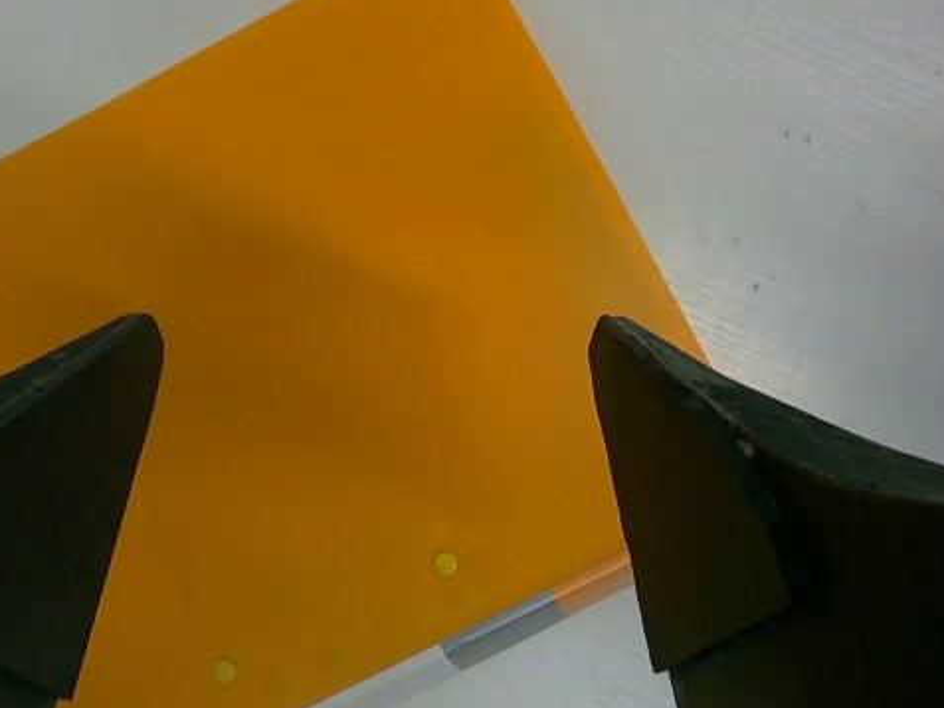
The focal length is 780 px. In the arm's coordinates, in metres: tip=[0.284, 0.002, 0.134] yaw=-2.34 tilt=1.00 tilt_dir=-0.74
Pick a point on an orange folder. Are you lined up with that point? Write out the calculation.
Orange folder: pixel (367, 222)
Spot straight below the gripper: (402, 335)
Offset right in the image ≈ -0.013 m
Offset up in the image ≈ 0.041 m
Image right, in the arm's axes = (cos(yaw), sin(yaw)) = (cos(-2.34), sin(-2.34)) = (-0.696, -0.718)
Image up, in the arm's axes = (-sin(yaw), cos(yaw)) = (0.718, -0.696)
Move = offset right × image right + offset up × image up = -0.013 × (-0.696, -0.718) + 0.041 × (0.718, -0.696) = (0.038, -0.019) m
New position = tip + move = (0.284, 0.002) + (0.038, -0.019) = (0.322, -0.017) m
Length of the move = √(0.038² + (-0.019)²) = 0.042 m
Lined up (within 0.02 m)? 0.042 ≥ 0.02, so no
